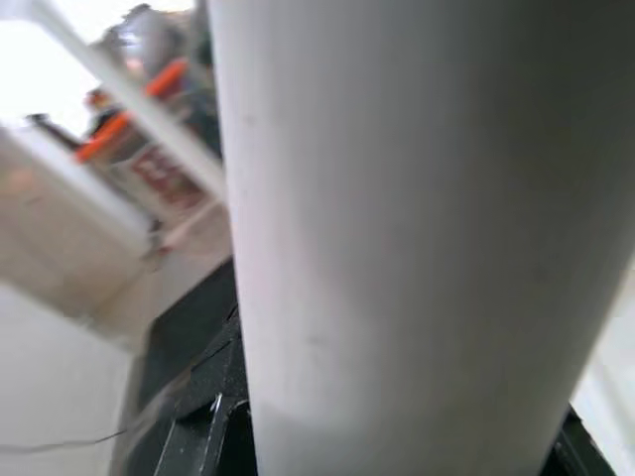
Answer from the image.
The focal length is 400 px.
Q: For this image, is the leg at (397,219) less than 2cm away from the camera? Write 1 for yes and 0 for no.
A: 0
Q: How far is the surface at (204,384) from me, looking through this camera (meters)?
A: From where the picture was taken, the surface at (204,384) is about 0.07m away.
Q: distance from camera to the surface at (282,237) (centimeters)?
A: Looking through the camera, the surface at (282,237) is about 5cm away.
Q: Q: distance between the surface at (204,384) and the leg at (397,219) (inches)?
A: Straight-line distance, the surface at (204,384) to the leg at (397,219): 2in.
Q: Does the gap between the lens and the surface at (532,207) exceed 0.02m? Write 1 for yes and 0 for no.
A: 1
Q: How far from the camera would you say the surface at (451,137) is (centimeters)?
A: In this image, the depth of the surface at (451,137) is roughly 4cm.
